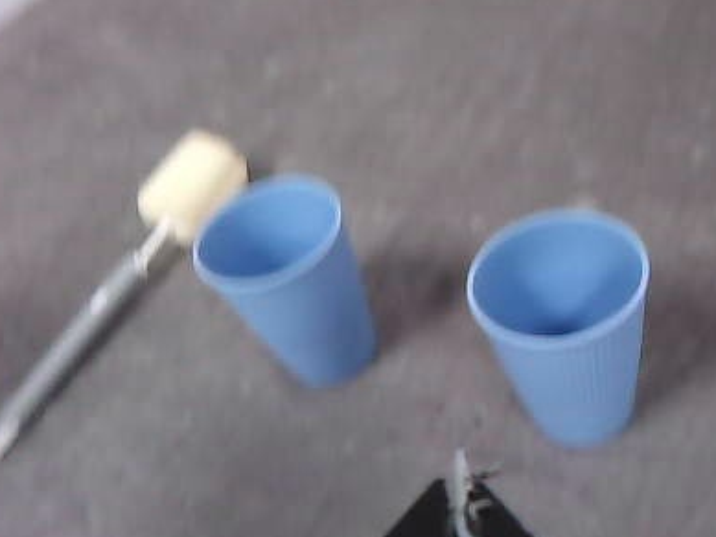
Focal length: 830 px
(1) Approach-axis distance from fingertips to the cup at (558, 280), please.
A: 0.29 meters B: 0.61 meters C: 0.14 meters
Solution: A
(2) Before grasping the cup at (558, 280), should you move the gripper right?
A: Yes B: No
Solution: A
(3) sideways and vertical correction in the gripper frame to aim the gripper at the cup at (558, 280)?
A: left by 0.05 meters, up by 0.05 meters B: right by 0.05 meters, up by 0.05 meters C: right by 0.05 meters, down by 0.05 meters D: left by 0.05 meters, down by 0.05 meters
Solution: C
